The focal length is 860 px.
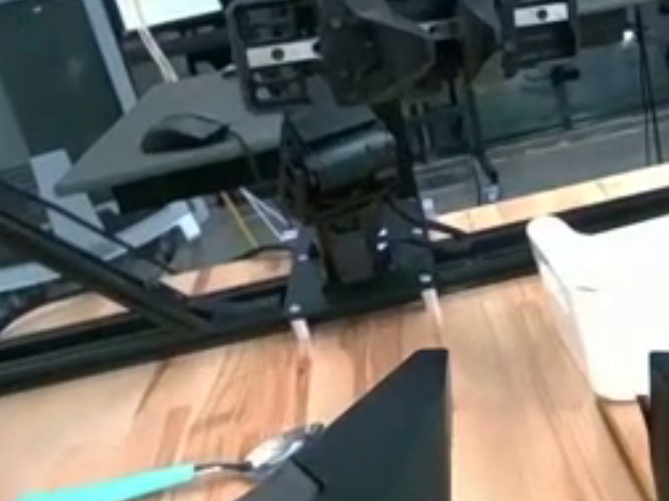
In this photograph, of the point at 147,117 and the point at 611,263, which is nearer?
the point at 611,263

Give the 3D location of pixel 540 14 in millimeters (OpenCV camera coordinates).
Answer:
(110, -127, 447)

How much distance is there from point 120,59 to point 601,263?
1718 mm

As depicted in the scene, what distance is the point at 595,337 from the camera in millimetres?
494

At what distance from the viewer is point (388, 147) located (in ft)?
2.212

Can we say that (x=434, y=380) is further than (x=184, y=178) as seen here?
No

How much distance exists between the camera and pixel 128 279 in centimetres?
72.6

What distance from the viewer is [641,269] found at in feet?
1.959

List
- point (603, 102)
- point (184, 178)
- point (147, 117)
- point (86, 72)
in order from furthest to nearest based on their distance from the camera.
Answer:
point (603, 102) → point (86, 72) → point (147, 117) → point (184, 178)

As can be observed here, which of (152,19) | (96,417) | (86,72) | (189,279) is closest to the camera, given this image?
(96,417)

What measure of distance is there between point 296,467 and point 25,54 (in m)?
2.112

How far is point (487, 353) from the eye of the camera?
0.609 metres

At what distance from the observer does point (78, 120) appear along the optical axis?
210.8 cm

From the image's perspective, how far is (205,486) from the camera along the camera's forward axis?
55.4cm

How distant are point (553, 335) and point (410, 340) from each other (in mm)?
111

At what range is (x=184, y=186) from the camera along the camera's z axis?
1.125m

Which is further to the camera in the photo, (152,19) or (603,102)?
(603,102)

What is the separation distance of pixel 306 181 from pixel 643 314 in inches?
11.48

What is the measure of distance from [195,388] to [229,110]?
671 mm

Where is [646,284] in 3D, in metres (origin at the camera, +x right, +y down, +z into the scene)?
(0.178, 0.020, 0.470)

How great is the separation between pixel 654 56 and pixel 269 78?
3489 millimetres

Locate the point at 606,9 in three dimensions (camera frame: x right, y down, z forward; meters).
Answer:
(0.333, -0.297, 1.012)

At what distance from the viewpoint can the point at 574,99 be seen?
11.950 feet
